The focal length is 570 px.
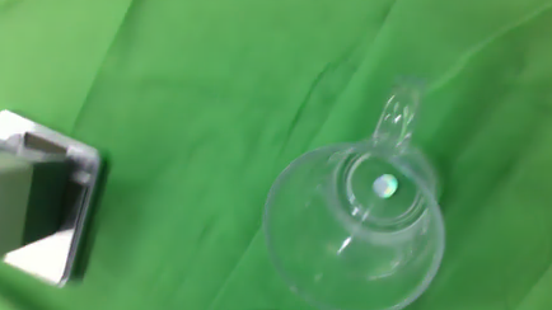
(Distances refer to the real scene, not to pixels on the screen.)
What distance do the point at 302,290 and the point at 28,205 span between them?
0.22 metres

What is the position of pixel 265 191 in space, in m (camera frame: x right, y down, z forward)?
(-0.008, 0.028, 0.436)

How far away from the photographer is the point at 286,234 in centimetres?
43.5

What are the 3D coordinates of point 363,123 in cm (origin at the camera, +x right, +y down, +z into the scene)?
(6.1, -2.2, 40.1)

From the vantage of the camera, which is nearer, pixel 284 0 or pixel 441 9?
pixel 441 9

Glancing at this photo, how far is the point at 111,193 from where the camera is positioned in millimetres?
485

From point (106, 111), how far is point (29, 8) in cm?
10.8

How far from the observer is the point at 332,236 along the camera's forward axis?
42.3 cm

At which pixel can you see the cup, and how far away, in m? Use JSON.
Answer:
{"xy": [356, 226], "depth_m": 0.414}

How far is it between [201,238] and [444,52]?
23.3cm

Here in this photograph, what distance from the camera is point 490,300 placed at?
39.1 centimetres

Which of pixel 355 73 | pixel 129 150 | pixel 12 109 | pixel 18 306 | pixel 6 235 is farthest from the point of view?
pixel 18 306

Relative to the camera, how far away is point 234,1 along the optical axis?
0.42 m

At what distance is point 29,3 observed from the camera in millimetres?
480

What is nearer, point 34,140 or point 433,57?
point 433,57

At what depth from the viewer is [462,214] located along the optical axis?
38.9 cm

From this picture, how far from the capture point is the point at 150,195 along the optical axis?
0.47 meters

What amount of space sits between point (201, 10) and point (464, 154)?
21.5 cm
